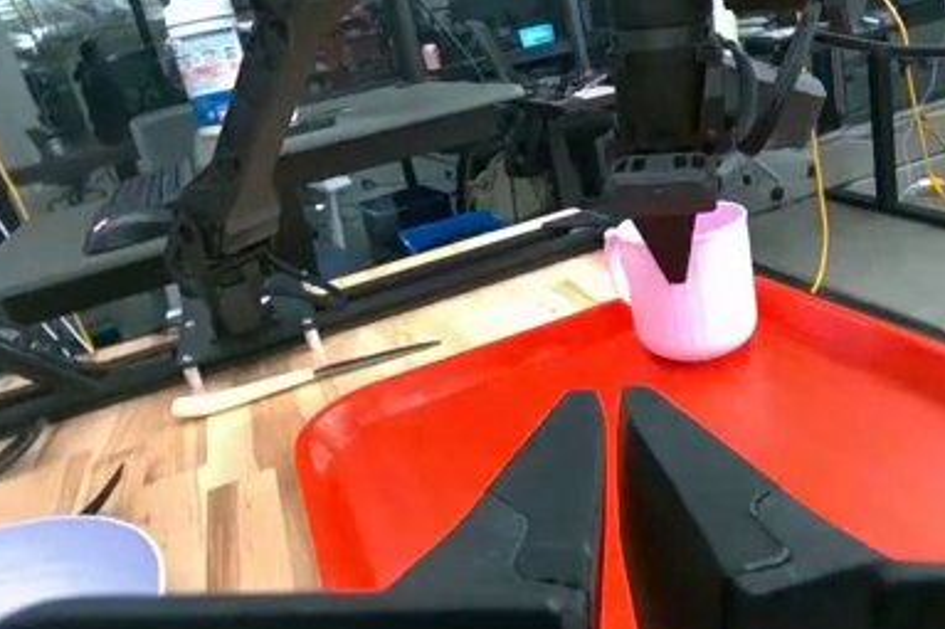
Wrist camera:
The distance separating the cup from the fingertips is 42 centimeters.
